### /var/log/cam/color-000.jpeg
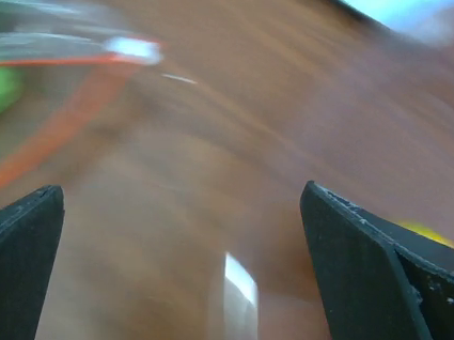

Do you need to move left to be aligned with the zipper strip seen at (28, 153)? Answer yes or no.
Yes.

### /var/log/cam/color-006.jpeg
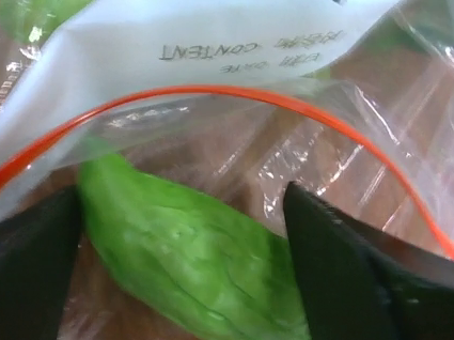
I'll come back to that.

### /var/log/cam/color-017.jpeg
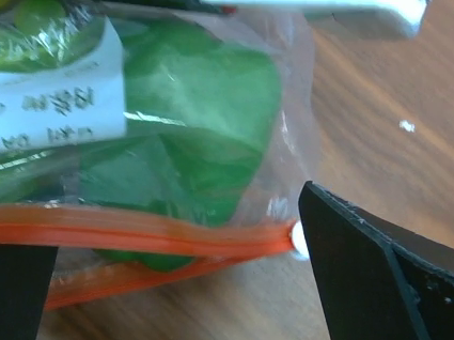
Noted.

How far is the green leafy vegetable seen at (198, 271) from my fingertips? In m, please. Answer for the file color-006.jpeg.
Straight-line range from the fingertips to the green leafy vegetable seen at (198, 271): 0.035 m.

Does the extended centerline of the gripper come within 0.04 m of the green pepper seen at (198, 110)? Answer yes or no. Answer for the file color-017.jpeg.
Yes.

